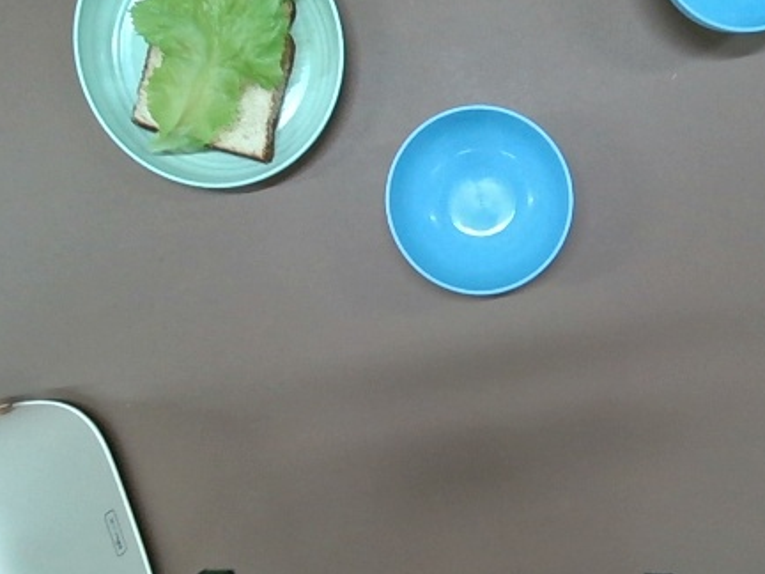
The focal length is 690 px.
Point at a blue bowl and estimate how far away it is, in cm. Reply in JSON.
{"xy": [477, 188], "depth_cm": 52.9}
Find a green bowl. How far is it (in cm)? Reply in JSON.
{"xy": [112, 48], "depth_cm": 51.6}
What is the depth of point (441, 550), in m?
0.594
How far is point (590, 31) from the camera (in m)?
0.523
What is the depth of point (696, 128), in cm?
53.4
